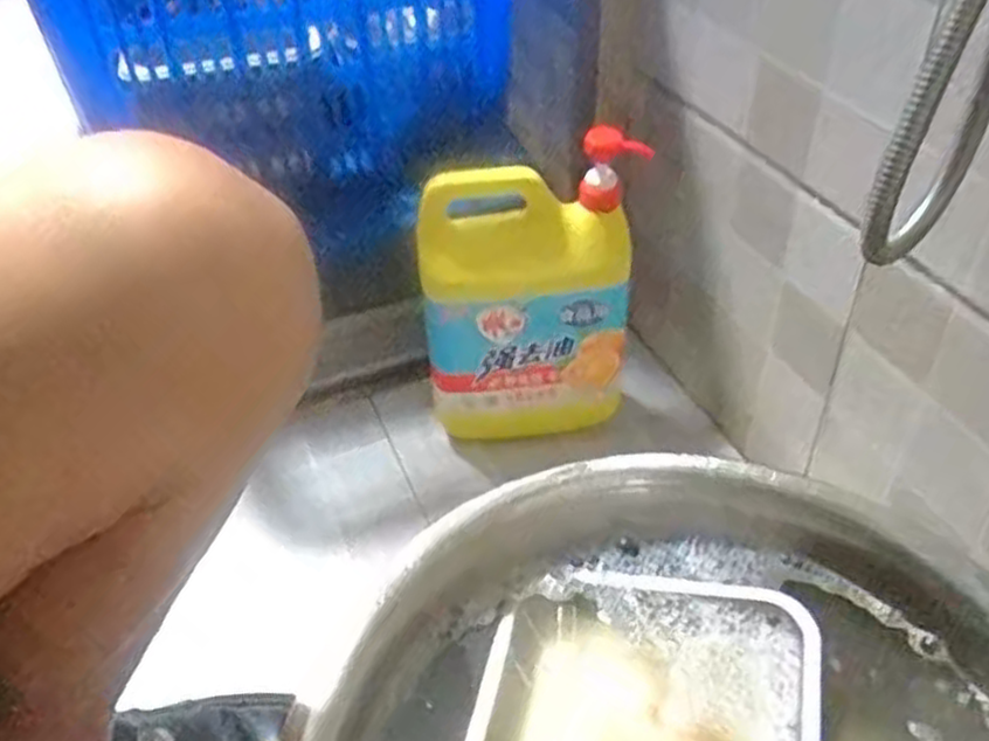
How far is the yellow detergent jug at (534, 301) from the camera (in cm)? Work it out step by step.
Edges: (594, 126), (594, 425)
Physical size: about 27.2 cm
Size in pixels = 425 - 126 = 299 px
Focal length: about 880 px
Distance = focal length * physical size / size in pixels = 880 * 27.2 / 299 = 80.1 cm
